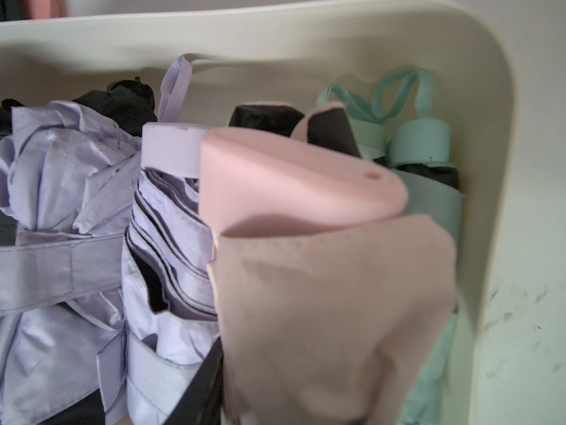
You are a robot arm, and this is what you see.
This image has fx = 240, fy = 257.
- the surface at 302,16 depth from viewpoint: 12cm
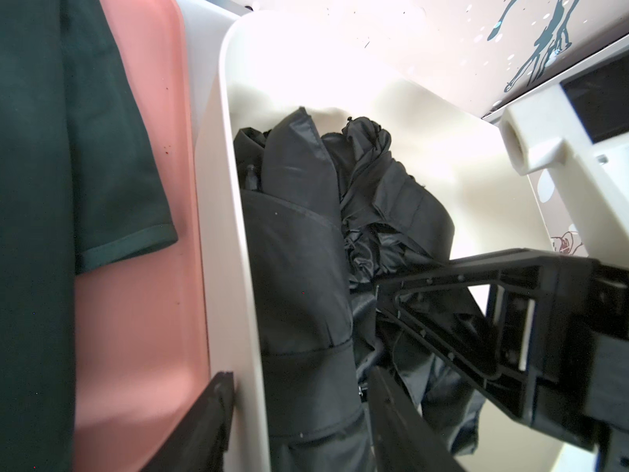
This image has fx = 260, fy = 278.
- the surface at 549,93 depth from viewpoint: 12cm
